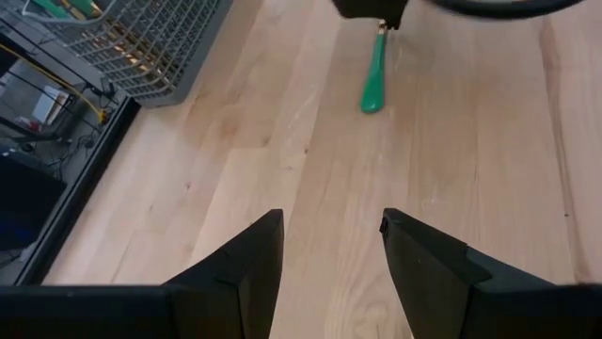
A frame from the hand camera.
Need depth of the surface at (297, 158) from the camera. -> Approx. 28.9 cm
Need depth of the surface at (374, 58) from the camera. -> Approx. 30.2 cm
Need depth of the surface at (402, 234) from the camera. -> Approx. 8.6 cm
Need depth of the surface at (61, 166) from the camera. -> Approx. 217.9 cm
